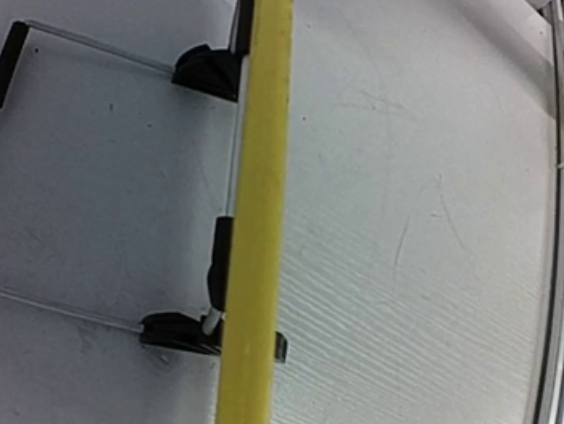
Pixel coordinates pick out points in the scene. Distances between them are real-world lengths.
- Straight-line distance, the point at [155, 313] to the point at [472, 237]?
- 0.255 m
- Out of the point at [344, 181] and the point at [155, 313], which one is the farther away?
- the point at [344, 181]
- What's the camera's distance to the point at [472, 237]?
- 0.408 m
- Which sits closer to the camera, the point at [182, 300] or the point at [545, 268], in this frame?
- the point at [182, 300]
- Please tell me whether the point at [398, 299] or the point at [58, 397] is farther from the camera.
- the point at [398, 299]
